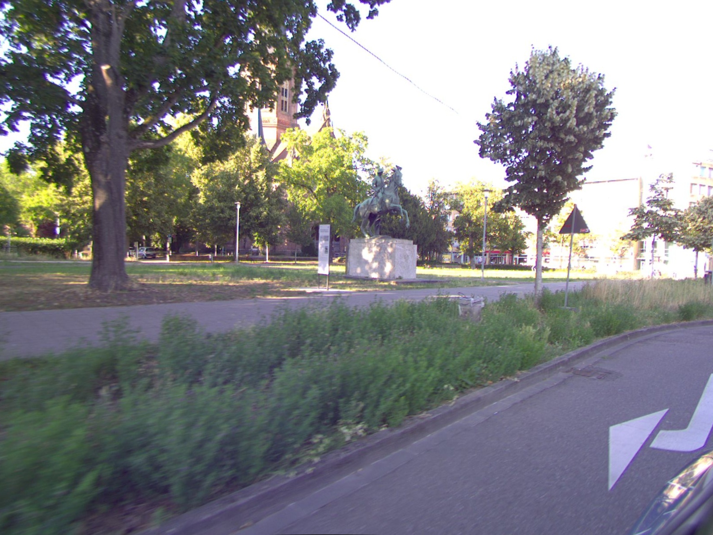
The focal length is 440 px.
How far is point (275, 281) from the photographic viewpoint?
1578 centimetres

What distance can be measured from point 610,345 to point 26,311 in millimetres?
10511

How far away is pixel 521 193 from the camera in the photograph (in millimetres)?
11365

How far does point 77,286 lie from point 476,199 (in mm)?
65950

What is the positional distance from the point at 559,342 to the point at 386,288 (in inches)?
311

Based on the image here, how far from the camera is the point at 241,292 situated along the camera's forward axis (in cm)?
1166

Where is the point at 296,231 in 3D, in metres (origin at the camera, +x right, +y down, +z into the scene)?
(-6.61, -3.78, 47.58)

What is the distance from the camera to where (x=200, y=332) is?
19.8 ft

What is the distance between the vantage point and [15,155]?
48.4 feet

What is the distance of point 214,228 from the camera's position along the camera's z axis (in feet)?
132

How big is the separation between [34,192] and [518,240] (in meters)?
80.5

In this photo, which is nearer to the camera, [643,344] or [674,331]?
[643,344]

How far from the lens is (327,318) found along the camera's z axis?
5.61 m

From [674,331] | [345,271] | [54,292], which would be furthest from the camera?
[345,271]

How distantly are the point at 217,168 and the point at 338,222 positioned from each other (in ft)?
56.2

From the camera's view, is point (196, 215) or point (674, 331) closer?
point (674, 331)

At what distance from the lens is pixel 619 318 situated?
9262 millimetres

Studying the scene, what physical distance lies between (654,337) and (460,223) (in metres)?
64.7

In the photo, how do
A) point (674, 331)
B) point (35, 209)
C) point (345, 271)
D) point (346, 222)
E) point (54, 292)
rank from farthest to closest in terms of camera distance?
point (35, 209) → point (346, 222) → point (345, 271) → point (674, 331) → point (54, 292)

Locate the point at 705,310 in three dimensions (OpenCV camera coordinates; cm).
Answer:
(983, 115, 1321)

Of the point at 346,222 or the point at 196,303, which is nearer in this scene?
the point at 196,303

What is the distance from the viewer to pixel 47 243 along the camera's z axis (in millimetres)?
37999

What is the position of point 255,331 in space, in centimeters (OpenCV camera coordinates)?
(-160, 97, 690)
